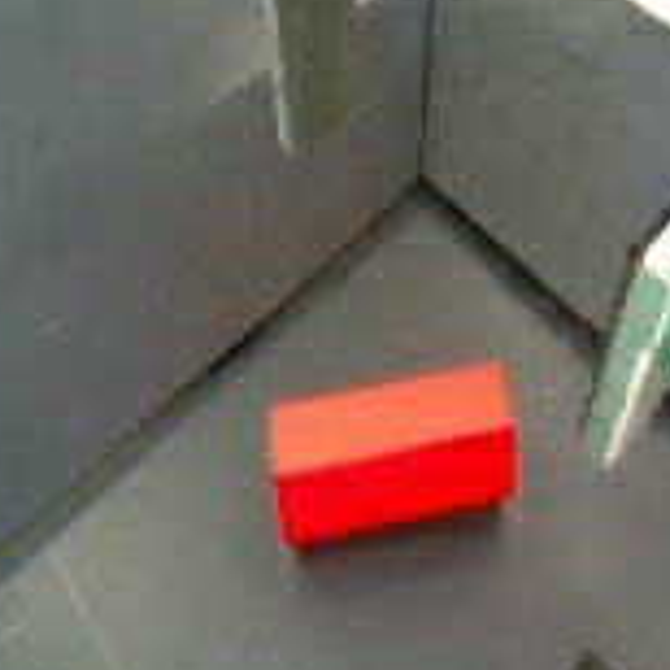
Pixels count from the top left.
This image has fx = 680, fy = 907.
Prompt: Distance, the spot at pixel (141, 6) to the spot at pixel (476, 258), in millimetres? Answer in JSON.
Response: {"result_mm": 197}

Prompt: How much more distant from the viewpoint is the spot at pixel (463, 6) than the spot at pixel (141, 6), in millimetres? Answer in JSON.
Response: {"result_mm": 58}

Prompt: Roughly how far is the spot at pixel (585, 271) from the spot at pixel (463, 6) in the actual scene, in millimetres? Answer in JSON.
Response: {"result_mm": 140}

